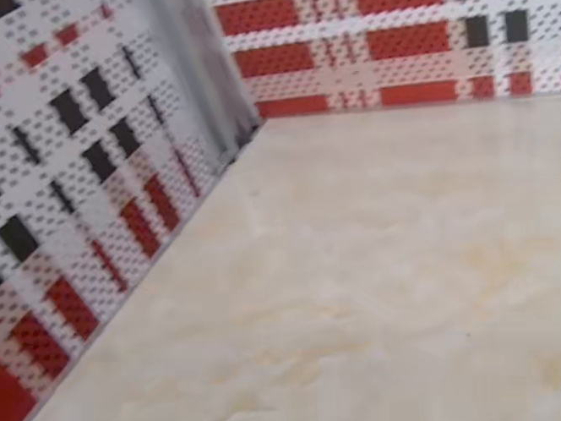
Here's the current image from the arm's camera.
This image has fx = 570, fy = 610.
I want to know how far the spot at pixel column 318, row 4 is from the camera. Reply in plain English.

Maybe 48.4 cm.

In the actual world, the spot at pixel column 350, row 202 is how far from the spot at pixel column 55, row 279? Reply in plain English.

Around 19.2 cm, point to point.

How far would I have to move to get from the spot at pixel column 188, row 24 to the spot at pixel column 242, row 53 in a straight line? Reply in plain English.

Close to 4.9 cm.

Looking at this photo, what's the depth of the spot at pixel column 55, row 279? Reply in plain English.

About 41.7 cm from the camera.

Determine the distance from the spot at pixel column 318, row 4 to the spot at pixel column 148, row 290. Reply in plain English.

Somewhere around 25.1 cm.

Please identify which of the spot at pixel column 350, row 202 and the spot at pixel column 242, row 53 is nearest the camera. Reply in plain English.

The spot at pixel column 350, row 202 is in front.

Tell me whether the spot at pixel column 264, row 205 is closer to the camera than the spot at pixel column 188, row 24. Yes or no?

yes

Please tell me the depth of the spot at pixel column 148, row 290 as seen from the camera. Reply in plain English.

It's 36.4 cm away.

